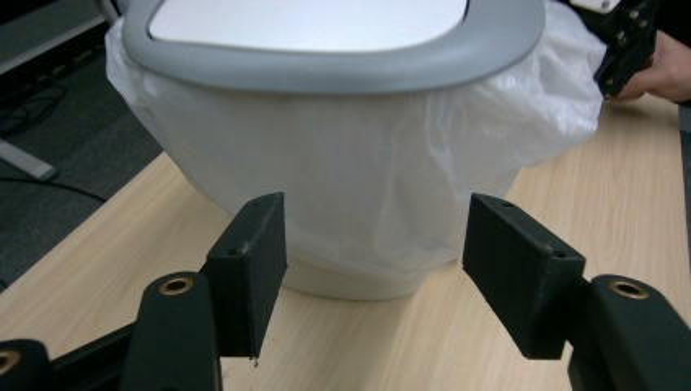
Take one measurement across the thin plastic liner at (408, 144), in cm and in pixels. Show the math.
Actual size ≈ 20.5 cm
Opposite edges: (170, 155), (589, 136)
Apparent size = √((589 - 170)² + (155 - 136)²) = 419 px
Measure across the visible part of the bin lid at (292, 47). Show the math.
Actual size ≈ 17.7 cm
Opposite edges: (124, 47), (533, 47)
Apparent size = 533 - 124 = 409 px
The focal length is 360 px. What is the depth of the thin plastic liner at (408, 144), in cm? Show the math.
Distance from the camera = focal length × actual size / apparent size = 360 × 20.5 / 419 = 17.6 cm
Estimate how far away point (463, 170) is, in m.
0.17
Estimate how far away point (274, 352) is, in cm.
30.9
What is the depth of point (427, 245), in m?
0.22
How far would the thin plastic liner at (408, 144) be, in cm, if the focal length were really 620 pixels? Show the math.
Distance from the camera = focal length × actual size / apparent size = 620 × 20.5 / 419 = 30.3 cm
